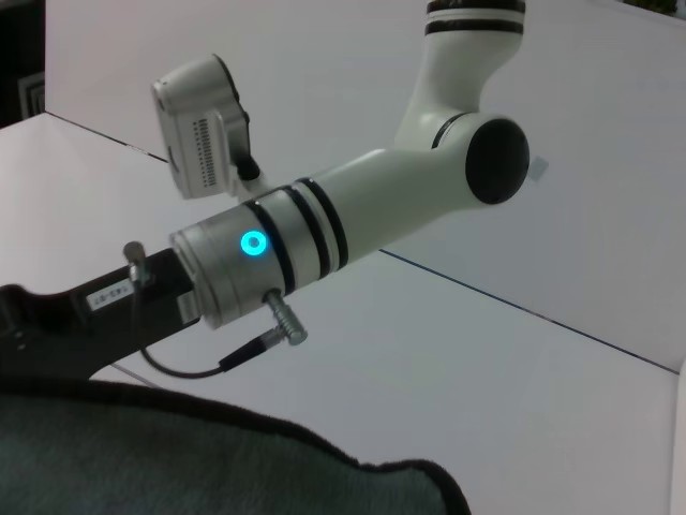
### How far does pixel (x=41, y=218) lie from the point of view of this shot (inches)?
Approximately 33.3 in.

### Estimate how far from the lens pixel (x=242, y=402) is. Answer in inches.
25.8 in, roughly.

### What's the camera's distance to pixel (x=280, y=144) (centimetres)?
The depth is 90.7 cm.

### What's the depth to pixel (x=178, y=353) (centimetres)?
Pixel (x=178, y=353) sits about 70.0 cm away.

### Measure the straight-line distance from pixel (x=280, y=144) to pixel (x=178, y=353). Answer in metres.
Roughly 0.345 m.

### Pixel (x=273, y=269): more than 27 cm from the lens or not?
Yep.

